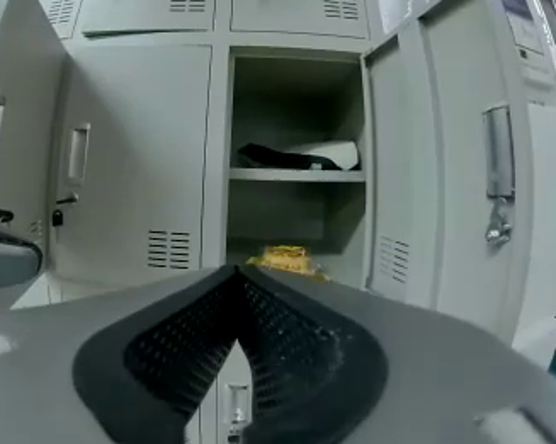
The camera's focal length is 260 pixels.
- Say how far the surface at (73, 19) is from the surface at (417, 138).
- approx. 0.644 metres
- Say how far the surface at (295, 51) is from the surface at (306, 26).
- approx. 0.055 metres
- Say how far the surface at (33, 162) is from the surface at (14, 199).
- approx. 0.071 metres
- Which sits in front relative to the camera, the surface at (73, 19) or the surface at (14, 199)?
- the surface at (14, 199)
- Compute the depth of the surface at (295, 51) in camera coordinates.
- approx. 0.377 metres
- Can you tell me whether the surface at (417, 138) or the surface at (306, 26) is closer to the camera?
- the surface at (417, 138)
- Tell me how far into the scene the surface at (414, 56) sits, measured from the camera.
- approx. 0.283 metres
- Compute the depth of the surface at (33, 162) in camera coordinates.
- approx. 0.278 metres
